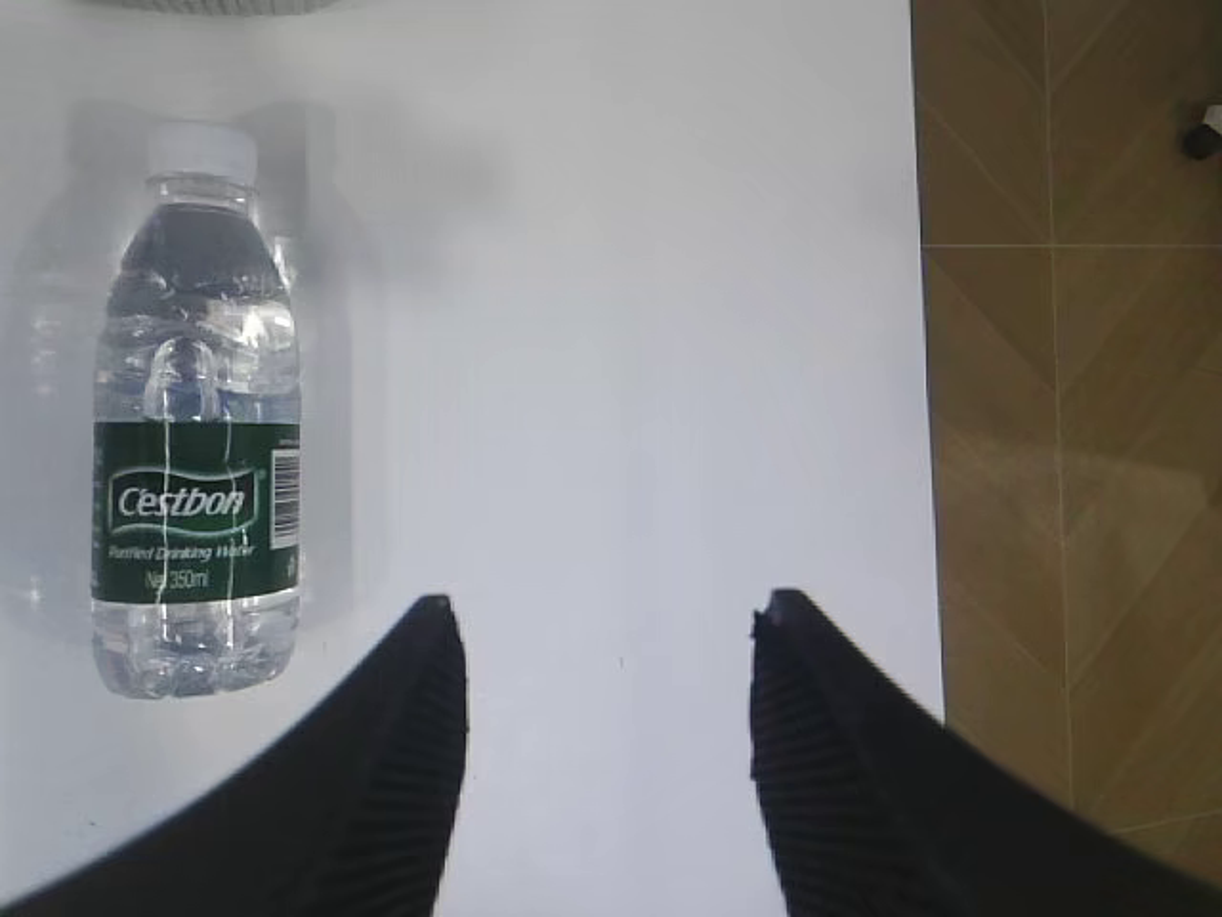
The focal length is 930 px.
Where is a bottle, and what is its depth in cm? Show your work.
Pixel: (197, 386)
Endpoints: (193, 695), (201, 124)
Apparent span = √((201 − 193)² + (695 − 124)²) = 571 px
Physical span ≈ 17.7 cm
Distance from the camera = focal length × physical span / apparent span = 930 × 17.7 / 571 = 28.8 cm
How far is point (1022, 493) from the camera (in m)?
1.257
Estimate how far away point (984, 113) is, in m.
1.236
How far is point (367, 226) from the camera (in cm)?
35.1
